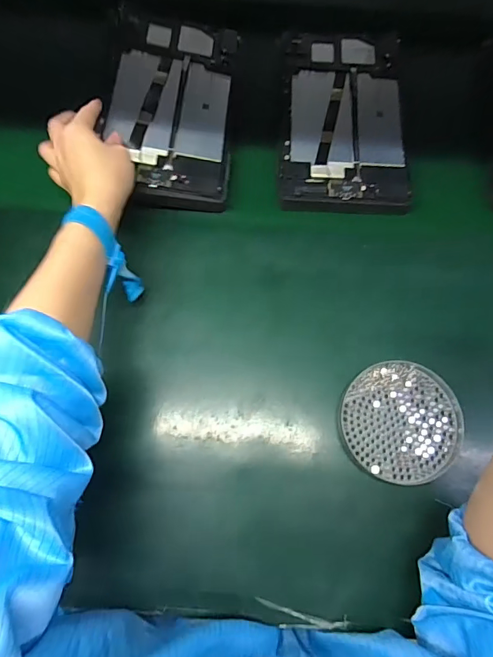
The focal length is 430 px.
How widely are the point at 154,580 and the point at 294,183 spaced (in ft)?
1.416

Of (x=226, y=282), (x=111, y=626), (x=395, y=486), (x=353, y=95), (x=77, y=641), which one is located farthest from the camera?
(x=353, y=95)

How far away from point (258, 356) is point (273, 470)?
0.373 ft

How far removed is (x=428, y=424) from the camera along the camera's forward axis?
1.364 feet

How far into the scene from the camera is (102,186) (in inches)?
15.13

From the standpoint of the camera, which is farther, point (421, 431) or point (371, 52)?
point (371, 52)

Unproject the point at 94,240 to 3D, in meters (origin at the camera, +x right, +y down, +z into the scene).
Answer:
(-0.129, -0.075, 0.363)

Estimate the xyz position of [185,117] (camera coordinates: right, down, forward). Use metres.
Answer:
(-0.071, -0.247, 0.498)

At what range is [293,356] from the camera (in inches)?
17.65

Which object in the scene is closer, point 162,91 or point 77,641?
point 77,641

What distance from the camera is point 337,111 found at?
51.3 cm

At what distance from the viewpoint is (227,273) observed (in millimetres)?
471

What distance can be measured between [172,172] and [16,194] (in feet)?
1.215

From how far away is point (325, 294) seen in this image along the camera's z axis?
1.556ft

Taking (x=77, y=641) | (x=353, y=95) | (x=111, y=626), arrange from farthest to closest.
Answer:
(x=353, y=95) → (x=111, y=626) → (x=77, y=641)

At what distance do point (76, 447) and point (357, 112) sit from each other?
47.7 cm

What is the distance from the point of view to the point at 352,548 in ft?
1.292

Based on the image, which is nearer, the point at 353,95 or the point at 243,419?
the point at 243,419

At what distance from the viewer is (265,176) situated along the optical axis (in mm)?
487

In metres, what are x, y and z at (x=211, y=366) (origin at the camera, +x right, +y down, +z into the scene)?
(-0.036, 0.040, 0.441)

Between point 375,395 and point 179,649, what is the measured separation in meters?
0.268

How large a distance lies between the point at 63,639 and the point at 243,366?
0.263m

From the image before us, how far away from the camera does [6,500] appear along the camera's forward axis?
0.225 m
